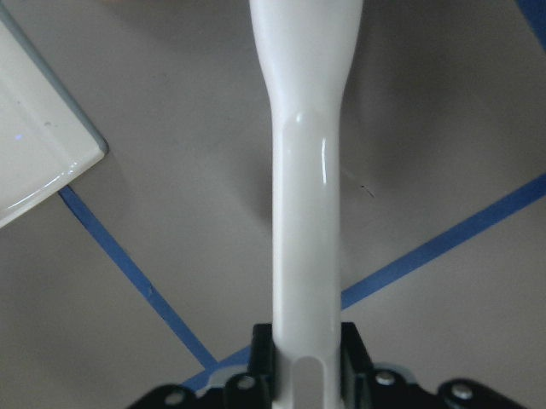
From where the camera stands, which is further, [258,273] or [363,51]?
[258,273]

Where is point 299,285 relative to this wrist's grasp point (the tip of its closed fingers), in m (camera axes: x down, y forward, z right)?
(-0.033, -0.031, -0.004)

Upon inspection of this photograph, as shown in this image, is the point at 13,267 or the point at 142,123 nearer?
the point at 142,123

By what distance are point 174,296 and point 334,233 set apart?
133 millimetres

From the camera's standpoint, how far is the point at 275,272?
135mm

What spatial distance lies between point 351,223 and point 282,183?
8.1 cm

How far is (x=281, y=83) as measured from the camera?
0.430 feet

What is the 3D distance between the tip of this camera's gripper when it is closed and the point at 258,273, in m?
0.06

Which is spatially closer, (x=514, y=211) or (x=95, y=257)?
(x=514, y=211)

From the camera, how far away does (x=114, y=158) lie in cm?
21.1

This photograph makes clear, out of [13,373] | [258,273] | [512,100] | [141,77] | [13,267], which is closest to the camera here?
[512,100]

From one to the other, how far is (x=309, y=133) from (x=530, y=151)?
0.12m

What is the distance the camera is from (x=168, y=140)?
20.4cm

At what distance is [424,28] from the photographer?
0.17 meters

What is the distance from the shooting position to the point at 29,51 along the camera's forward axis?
0.20 meters

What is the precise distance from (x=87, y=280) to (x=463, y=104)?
225 millimetres

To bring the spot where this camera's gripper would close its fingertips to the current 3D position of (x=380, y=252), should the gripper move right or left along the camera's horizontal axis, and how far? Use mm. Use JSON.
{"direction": "right", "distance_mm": 42}

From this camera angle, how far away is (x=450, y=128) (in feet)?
0.60

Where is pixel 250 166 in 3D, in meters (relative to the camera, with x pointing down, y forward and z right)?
(-0.018, 0.201, -0.014)

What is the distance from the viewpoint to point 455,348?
0.21 m

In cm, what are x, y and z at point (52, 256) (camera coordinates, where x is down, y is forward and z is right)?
(3.2, 23.3, -13.4)

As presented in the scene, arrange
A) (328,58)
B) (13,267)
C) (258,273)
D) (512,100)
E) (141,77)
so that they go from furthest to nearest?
(13,267) > (258,273) > (141,77) > (512,100) > (328,58)

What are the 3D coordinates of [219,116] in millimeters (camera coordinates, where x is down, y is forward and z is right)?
(-43, 197, -29)

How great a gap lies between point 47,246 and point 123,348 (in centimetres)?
7.7

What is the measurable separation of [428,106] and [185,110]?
0.12 m

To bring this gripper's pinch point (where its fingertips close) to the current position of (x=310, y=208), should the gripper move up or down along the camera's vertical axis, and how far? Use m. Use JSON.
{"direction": "up", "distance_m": 0.058}

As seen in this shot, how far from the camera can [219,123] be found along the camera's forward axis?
0.20 m
